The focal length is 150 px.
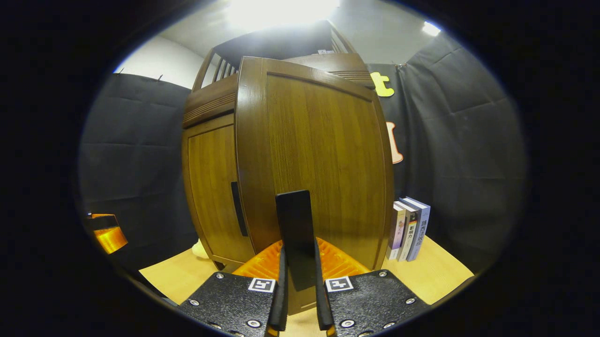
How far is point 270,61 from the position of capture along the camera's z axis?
0.518ft

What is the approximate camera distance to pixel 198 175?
1.134 feet

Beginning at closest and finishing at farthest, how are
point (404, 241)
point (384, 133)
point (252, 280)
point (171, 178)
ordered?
point (252, 280)
point (384, 133)
point (404, 241)
point (171, 178)

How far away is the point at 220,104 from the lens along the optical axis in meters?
0.323

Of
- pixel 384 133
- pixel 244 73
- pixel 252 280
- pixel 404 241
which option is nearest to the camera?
pixel 252 280

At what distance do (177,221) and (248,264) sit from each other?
110.9 cm

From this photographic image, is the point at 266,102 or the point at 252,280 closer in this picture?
the point at 252,280

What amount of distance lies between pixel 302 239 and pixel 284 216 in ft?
0.111

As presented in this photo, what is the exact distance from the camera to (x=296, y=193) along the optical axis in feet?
0.441

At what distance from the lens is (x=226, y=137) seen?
32.7 cm

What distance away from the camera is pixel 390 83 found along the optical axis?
830mm

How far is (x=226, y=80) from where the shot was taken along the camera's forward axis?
0.323m

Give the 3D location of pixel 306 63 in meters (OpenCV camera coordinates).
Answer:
(0.015, -0.310, 0.285)

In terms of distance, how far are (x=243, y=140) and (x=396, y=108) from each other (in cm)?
114.4

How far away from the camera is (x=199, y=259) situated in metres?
0.454

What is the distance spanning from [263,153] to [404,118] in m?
1.117

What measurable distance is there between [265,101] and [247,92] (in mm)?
26

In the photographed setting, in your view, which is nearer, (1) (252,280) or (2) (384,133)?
(1) (252,280)

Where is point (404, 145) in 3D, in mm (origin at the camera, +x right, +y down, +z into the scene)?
(727, -209, 856)

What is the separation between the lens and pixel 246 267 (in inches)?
3.33

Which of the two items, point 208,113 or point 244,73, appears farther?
point 208,113

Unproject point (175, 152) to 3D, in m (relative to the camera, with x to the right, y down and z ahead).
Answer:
(-0.870, -0.152, 0.765)

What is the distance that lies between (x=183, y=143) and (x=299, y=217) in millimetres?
434
